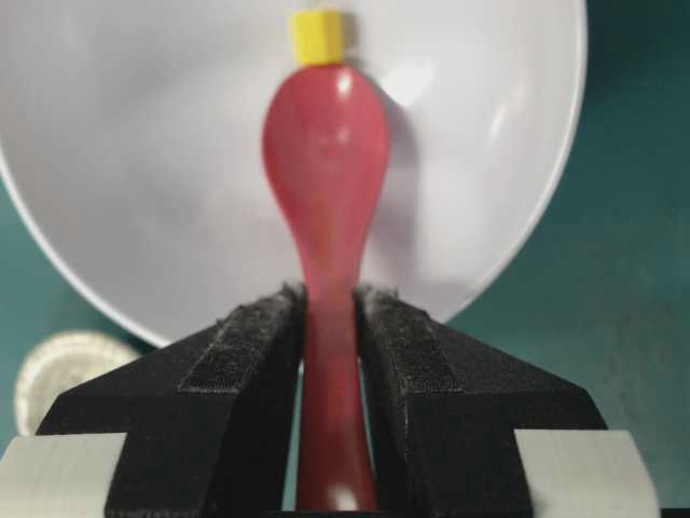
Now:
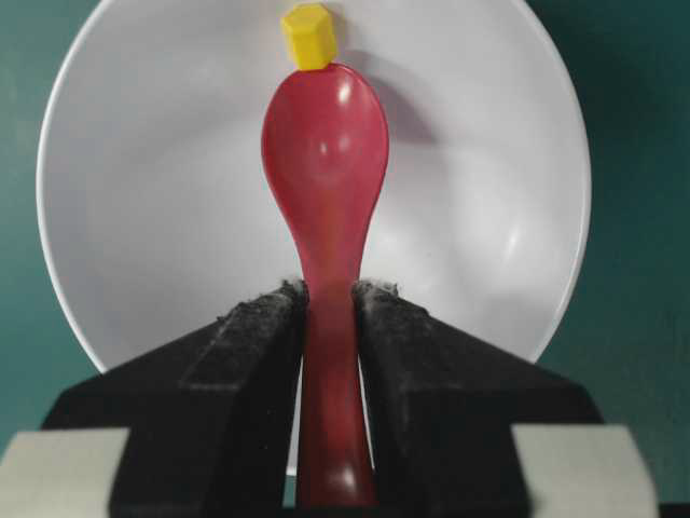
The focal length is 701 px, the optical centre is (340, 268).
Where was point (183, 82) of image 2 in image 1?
out of view
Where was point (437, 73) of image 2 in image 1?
out of view
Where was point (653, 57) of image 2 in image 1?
out of view
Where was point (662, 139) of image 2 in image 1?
out of view
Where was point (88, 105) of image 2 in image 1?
out of view
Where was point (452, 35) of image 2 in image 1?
out of view
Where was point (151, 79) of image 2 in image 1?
out of view
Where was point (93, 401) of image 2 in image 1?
on the gripper
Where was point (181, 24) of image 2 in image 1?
out of view
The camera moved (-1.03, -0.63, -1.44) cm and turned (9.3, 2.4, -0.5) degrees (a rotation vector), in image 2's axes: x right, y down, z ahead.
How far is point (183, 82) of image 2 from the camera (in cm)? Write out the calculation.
Match in image 1: out of view, so can't triangulate
Depth ≈ 21.9 cm
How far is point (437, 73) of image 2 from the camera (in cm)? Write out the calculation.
Match in image 1: out of view, so can't triangulate
Depth ≈ 21.6 cm
